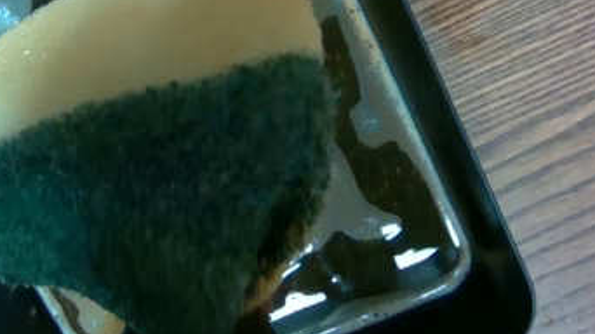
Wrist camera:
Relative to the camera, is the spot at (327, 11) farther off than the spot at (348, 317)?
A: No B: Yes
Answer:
A
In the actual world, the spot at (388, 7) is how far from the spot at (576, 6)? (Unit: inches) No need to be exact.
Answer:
3 inches.
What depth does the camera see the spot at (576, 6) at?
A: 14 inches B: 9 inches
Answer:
B
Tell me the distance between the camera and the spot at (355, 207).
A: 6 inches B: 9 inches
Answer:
B
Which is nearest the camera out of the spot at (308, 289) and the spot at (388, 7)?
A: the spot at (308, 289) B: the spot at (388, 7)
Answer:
B
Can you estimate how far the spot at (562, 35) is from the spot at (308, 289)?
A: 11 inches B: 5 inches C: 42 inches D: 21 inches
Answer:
B
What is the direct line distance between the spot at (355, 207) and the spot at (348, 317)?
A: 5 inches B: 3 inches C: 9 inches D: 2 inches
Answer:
D
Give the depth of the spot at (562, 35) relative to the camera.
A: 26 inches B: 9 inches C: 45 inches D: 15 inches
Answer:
B
